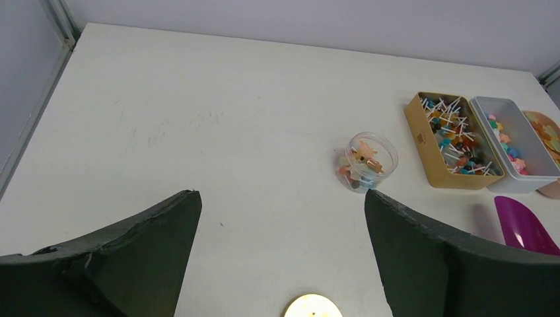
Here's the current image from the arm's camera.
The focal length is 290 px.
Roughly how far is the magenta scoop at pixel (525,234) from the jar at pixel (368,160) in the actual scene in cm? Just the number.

24.8

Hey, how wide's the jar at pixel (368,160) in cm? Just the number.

10.1

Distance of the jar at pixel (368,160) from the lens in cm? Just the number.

46.0

